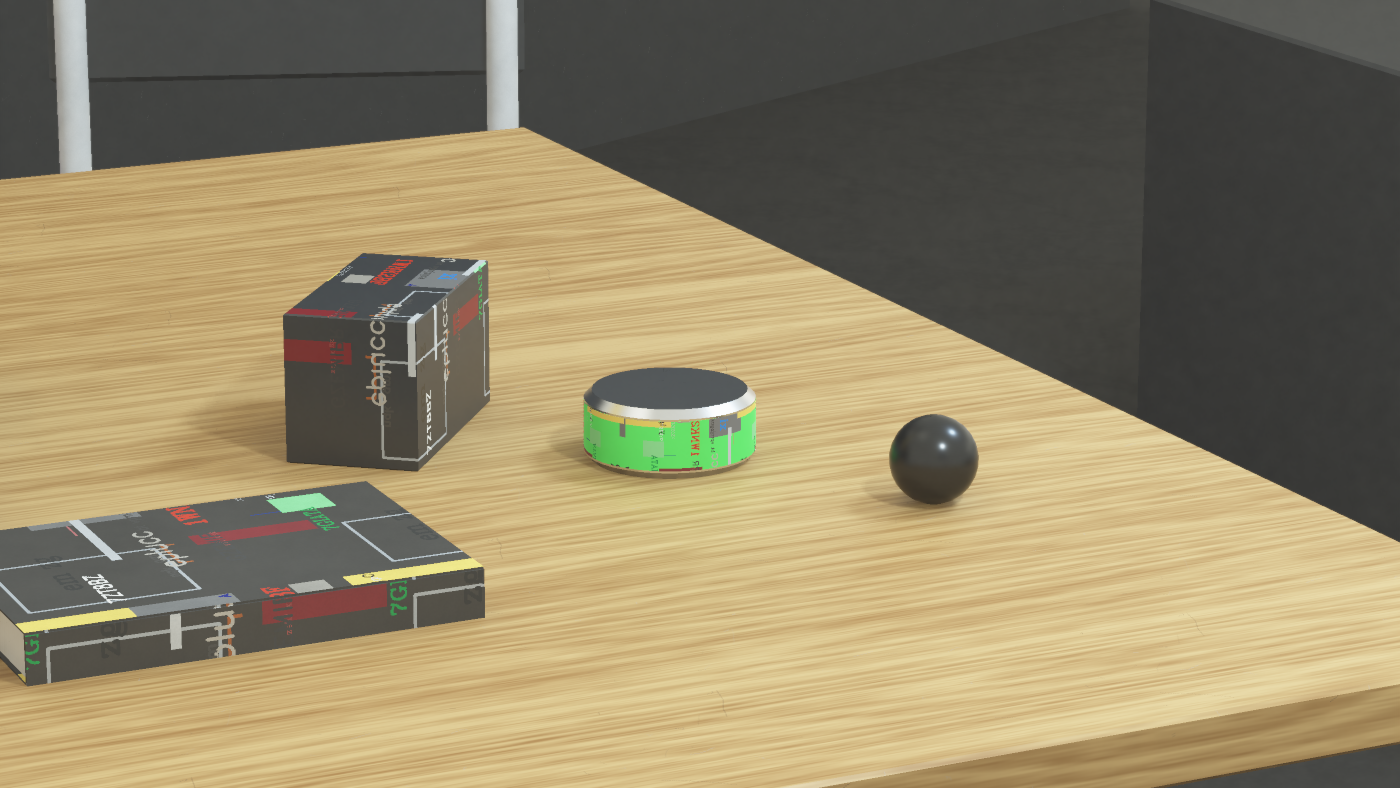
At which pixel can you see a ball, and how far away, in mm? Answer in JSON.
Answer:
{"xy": [933, 459], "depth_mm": 1979}

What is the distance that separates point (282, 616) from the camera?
1.799 meters

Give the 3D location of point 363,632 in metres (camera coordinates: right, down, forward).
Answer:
(-0.146, 0.103, 1.818)

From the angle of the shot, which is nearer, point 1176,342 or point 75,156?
point 75,156

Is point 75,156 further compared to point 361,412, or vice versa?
point 75,156

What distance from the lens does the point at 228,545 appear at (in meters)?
1.864

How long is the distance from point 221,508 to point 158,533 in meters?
0.045

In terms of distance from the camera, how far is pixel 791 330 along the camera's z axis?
2312mm

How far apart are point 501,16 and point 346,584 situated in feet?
6.416

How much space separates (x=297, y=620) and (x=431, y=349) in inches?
11.31

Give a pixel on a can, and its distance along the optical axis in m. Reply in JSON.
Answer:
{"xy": [669, 422], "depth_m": 2.030}

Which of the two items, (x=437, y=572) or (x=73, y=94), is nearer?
(x=437, y=572)

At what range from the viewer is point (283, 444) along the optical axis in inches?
82.60

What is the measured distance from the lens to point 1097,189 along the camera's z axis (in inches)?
225.94

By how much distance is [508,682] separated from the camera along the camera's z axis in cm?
176.1

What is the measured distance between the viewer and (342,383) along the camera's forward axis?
2.049 m

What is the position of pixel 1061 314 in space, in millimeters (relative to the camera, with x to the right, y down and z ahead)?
(438, -96, 5094)

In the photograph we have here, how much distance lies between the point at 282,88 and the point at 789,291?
316.2 cm

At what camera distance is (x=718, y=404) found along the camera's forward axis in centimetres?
204.2
